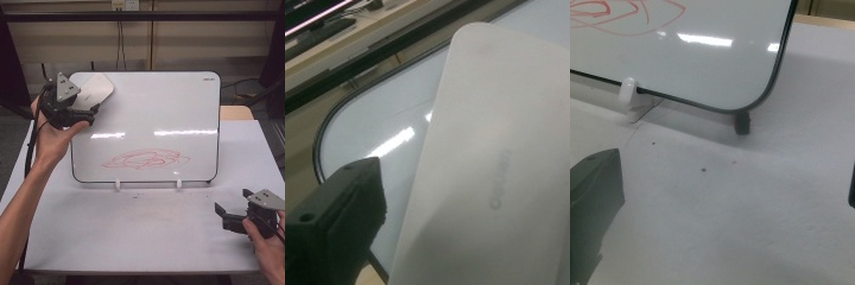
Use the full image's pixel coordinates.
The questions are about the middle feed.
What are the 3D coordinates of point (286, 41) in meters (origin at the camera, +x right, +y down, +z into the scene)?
(-0.584, -0.427, 1.420)

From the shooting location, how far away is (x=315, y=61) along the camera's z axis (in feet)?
3.945

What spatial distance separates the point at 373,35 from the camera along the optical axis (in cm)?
120.6

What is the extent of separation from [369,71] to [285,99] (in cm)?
25.4

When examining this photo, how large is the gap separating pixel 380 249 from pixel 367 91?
0.067 m

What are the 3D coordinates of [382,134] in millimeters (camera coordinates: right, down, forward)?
(-19, -3, 138)

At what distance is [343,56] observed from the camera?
1.204 meters

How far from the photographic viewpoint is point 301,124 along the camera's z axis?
127.3 cm

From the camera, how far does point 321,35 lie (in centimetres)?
133.6

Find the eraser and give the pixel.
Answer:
(496,190)

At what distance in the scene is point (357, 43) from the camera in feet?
3.933

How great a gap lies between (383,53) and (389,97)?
0.917m

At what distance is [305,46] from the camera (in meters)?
1.316

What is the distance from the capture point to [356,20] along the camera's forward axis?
1.356 m
